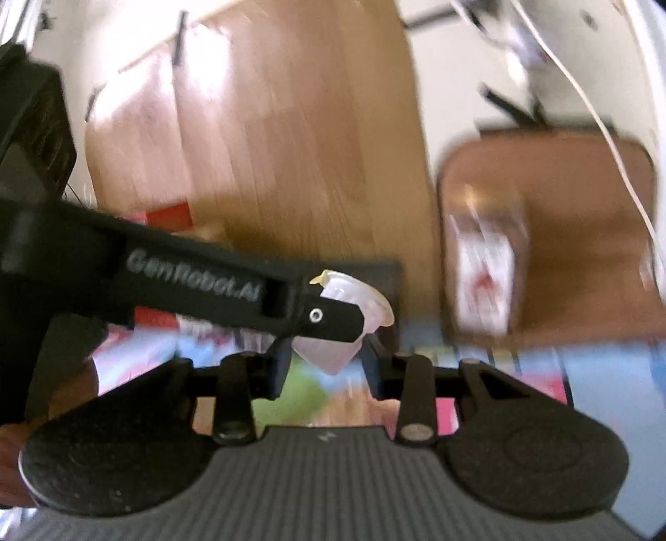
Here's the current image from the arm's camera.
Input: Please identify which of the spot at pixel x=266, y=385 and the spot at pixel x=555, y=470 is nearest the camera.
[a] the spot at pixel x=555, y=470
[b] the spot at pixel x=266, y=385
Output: [a]
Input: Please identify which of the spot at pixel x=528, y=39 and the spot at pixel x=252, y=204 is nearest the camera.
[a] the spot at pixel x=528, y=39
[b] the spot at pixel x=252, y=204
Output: [a]
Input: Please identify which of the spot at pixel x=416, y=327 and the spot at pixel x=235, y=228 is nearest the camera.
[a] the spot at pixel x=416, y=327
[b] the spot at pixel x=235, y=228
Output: [a]
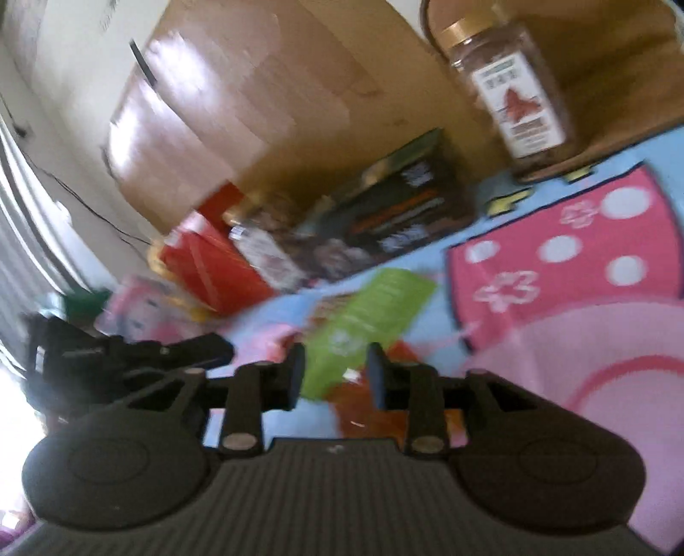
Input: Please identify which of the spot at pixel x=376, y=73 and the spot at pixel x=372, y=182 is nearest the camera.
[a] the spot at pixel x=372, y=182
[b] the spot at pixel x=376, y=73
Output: [a]
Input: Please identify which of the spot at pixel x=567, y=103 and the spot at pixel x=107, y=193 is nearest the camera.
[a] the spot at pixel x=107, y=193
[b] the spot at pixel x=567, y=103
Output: [b]
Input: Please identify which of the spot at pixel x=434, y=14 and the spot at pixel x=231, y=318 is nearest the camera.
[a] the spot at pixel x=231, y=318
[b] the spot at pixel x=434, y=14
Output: [b]
